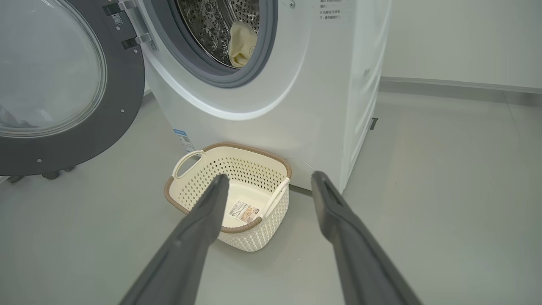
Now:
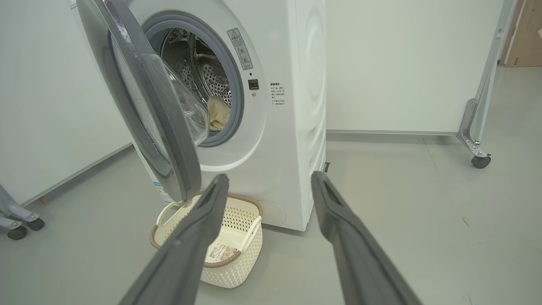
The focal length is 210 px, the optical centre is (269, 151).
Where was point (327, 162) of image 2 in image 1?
[375, 118]
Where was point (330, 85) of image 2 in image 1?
[391, 15]
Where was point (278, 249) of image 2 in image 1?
[307, 214]
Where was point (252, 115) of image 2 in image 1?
[285, 42]
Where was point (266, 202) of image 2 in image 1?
[297, 161]
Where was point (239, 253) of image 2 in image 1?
[260, 220]
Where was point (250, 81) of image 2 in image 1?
out of view
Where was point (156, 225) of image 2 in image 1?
[171, 177]
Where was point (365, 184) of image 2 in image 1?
[421, 147]
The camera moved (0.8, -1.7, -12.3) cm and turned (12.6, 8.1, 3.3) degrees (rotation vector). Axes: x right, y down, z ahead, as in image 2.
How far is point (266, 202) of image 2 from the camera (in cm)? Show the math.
In image 1: (297, 161)
Lens distortion: small
Without the rotation = (297, 161) rotated by (-12.6, -8.1, -3.3) degrees = (269, 207)
Disparity in y = 207 - 202 = 5 px, too small to triangulate
Depth ≈ 62.5 cm
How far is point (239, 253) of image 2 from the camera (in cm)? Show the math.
In image 1: (260, 220)
Lens distortion: small
Without the rotation = (260, 220) rotated by (-12.6, -8.1, -3.3) degrees = (233, 279)
Disparity in y = 279 - 253 = 26 px
Pixels from centre = 279 - 151 = 128 px
Depth = (focal length × move down - pixels from centre × move ahead) / disparity = (210 × (-1.7) - 128 × (-12.3)) / 26 = (-357 - (-1574.4)) / 26 = 1217.4 / 26 = 46.8 cm
